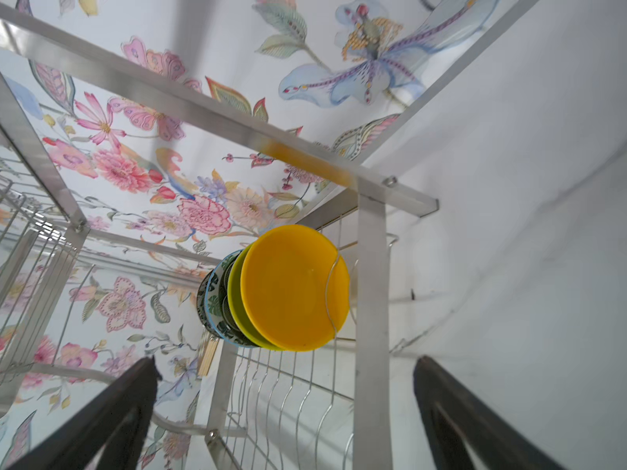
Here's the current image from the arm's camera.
**What's the approach-axis offset to the orange-yellow bowl at (290, 258) from the fingertips? I need it in centimeters. Answer in JSON.**
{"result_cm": 15.5}

**Need the left-right offset of the orange-yellow bowl at (290, 258) wrt the fingertips. I need it in centimeters. Answer in JSON. Count right as positive.**
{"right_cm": 1.1}

